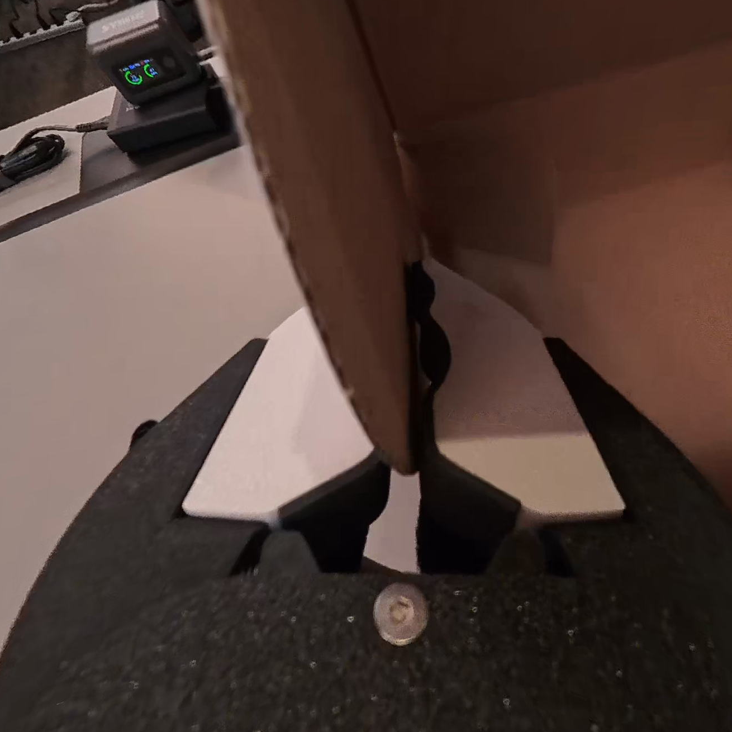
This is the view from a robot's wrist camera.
How far is the point at (194, 3) from where the picture was taken? Give it in inches. Answer in a sentence.
The camera is 68.9 in from the point at (194, 3).
At what distance from the camera does the box at (714, 344) appear? Give it in inches. Tell me briefly.
9.5 in.
What is the depth value of the point at (561, 652)? Give it in inches. Tell me briefly.
Estimated at 1.9 in.
